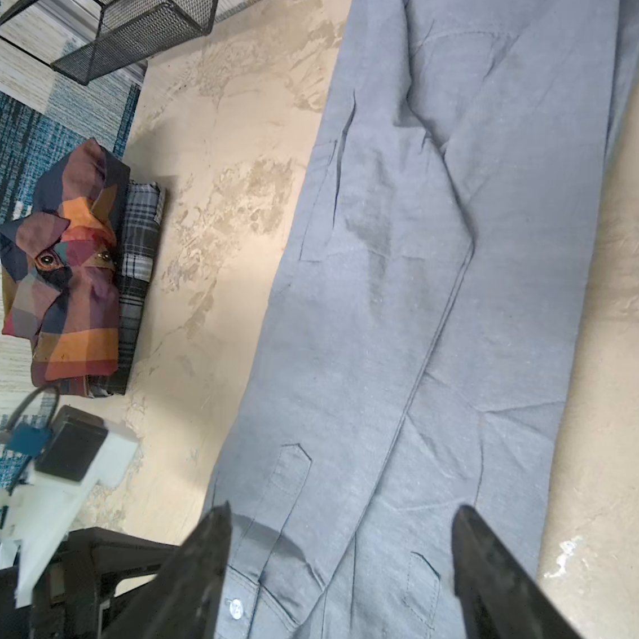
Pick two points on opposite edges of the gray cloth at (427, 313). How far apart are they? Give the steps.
Actual span ≈ 25.4 cm
Edge pixels: (276, 278), (574, 348)
Span in pixels = √((574 - 276)² + (348 - 278)²) = 306 px
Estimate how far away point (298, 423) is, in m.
0.33
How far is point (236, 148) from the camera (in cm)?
46.3
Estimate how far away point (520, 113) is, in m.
0.27
